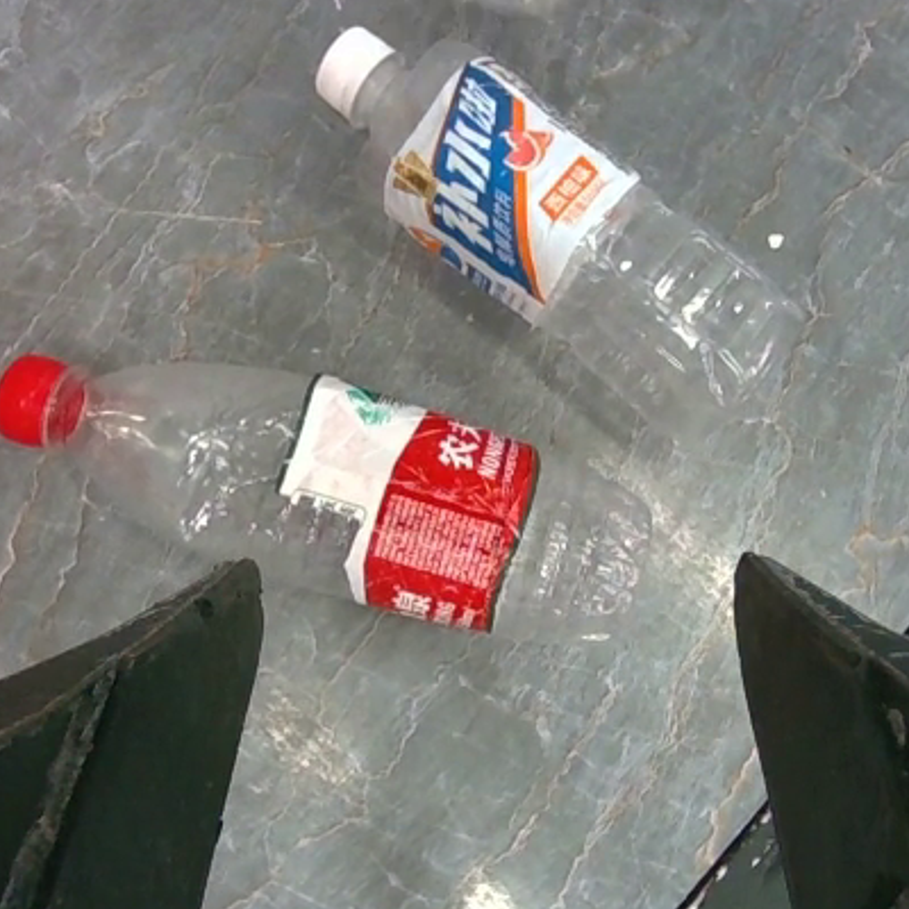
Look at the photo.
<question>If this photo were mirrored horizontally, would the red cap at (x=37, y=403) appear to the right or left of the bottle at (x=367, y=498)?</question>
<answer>Right.</answer>
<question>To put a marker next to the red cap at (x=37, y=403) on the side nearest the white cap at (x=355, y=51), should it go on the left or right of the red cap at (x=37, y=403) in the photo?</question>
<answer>Right.</answer>
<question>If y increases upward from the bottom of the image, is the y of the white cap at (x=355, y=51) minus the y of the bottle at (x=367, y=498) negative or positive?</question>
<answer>Positive.</answer>
